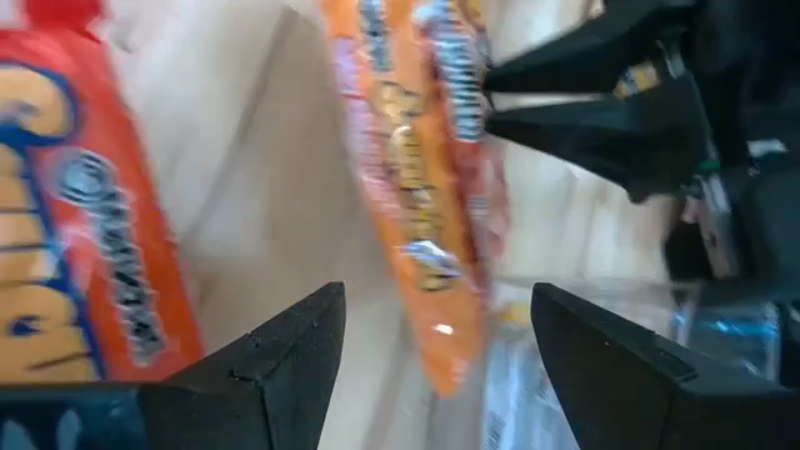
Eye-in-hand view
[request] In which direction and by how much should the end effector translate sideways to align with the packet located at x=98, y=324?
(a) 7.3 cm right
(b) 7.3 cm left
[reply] b
